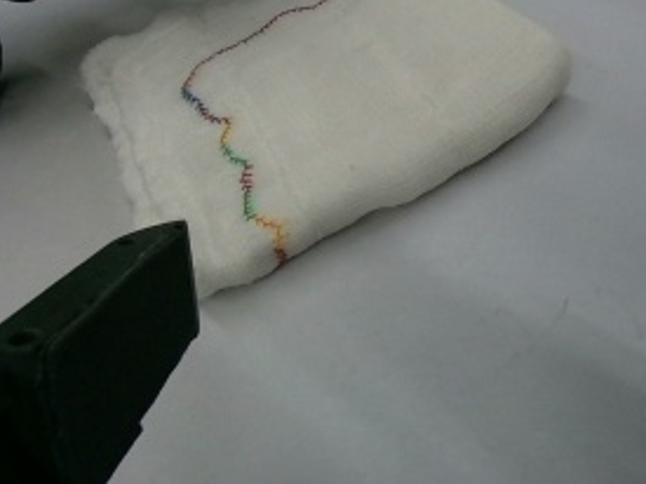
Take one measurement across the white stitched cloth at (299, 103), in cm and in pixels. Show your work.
Actual size ≈ 14.6 cm
Endpoints: (124, 186), (505, 7)
Size in the image = √((505 - 124)² + (186 - 7)²) = 421 px
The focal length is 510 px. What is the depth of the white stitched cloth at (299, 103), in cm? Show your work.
Depth = focal length × actual size / size in the image = 510 × 14.6 / 421 = 17.7 cm
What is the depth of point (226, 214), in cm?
15.4
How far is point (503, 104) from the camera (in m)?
0.155
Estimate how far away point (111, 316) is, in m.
0.068
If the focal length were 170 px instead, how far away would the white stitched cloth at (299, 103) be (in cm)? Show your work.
Depth = focal length × actual size / size in the image = 170 × 14.6 / 421 = 5.9 cm
